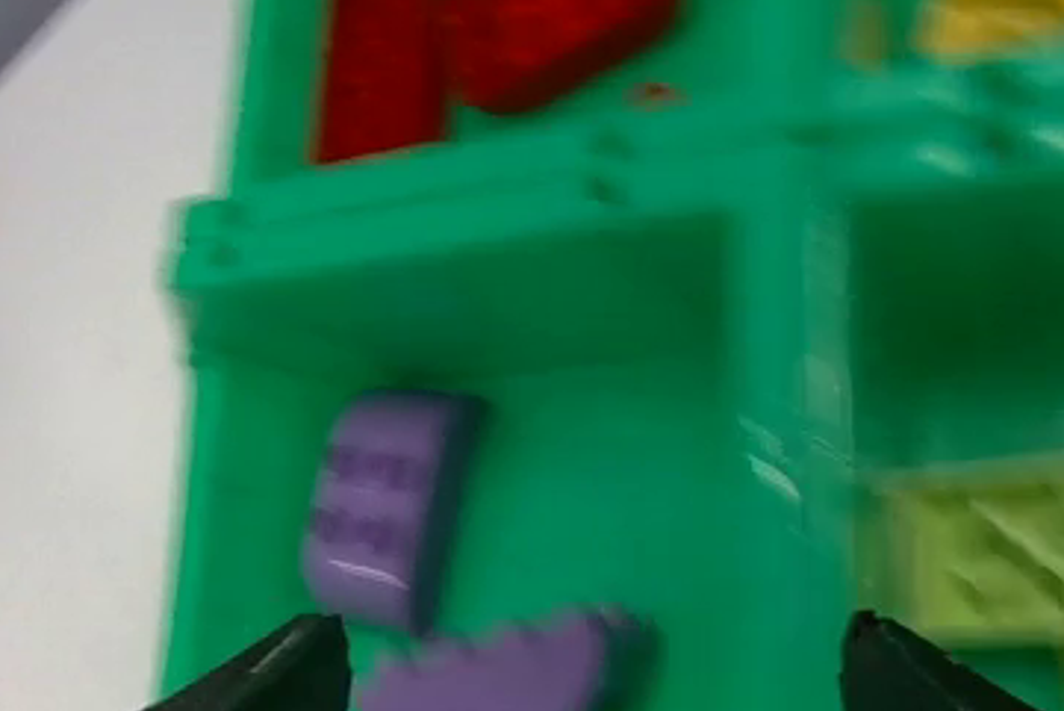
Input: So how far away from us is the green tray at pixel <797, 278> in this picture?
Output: 18.2 cm.
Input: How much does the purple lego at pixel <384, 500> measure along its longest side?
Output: 5.6 cm.
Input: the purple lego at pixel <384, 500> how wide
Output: 3.5 cm.
